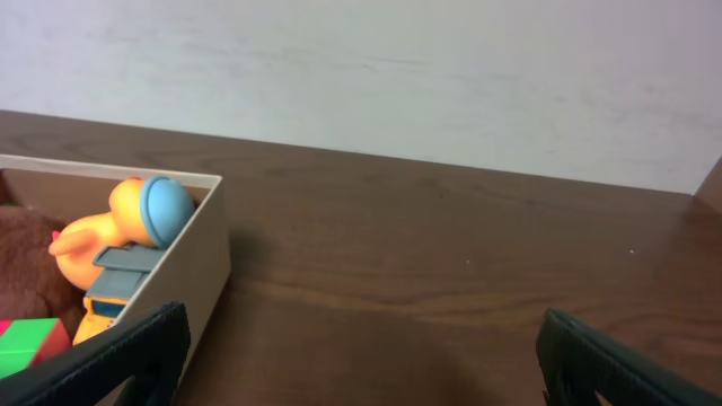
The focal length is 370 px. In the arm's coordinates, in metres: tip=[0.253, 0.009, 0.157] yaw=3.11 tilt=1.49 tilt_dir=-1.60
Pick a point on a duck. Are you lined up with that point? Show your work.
Duck: at (96, 236)
Going straight down, the gripper lands: below the image
Offset right in the image ≈ -0.173 m
Offset up in the image ≈ 0.134 m
Image right, in the arm's axes = (cos(yaw), sin(yaw)) = (cos(3.11), sin(3.11)) = (-1.000, 0.032)
Image up, in the arm's axes = (-sin(yaw), cos(yaw)) = (-0.032, -1.000)
Move = offset right × image right + offset up × image up = -0.173 × (-1.000, 0.032) + 0.134 × (-0.032, -1.000) = (0.169, -0.140) m
New position = tip + move = (0.253, 0.009) + (0.169, -0.140) = (0.422, -0.131) m
Distance to move = √(0.169² + (-0.140)²) = 0.219 m
Lined up (within 0.02 m)? 0.219 ≥ 0.02, so no
